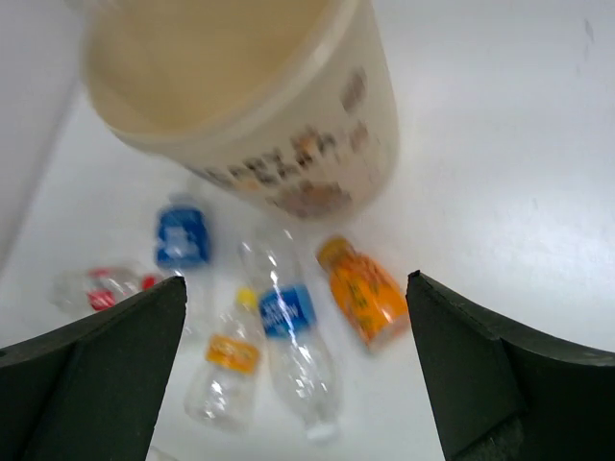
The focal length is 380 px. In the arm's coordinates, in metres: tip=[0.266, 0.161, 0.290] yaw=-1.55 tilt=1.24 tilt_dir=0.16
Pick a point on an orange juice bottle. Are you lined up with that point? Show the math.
Orange juice bottle: at (368, 295)
Going straight down, the gripper lands at: (398, 329)
Offset right in the image ≈ -0.022 m
Offset up in the image ≈ 0.031 m
Image right, in the arm's axes = (cos(yaw), sin(yaw)) = (cos(-1.55), sin(-1.55)) = (0.021, -1.000)
Image up, in the arm's axes = (-sin(yaw), cos(yaw)) = (1.000, 0.021)
Move = offset right × image right + offset up × image up = -0.022 × (0.021, -1.000) + 0.031 × (1.000, 0.021) = (0.031, 0.023) m
Target = tip + move = (0.266, 0.161) + (0.031, 0.023) = (0.297, 0.184) m
Length of the move = √(0.031² + 0.023²) = 0.039 m
Lined up (within 0.02 m)? 0.039 ≥ 0.02, so no
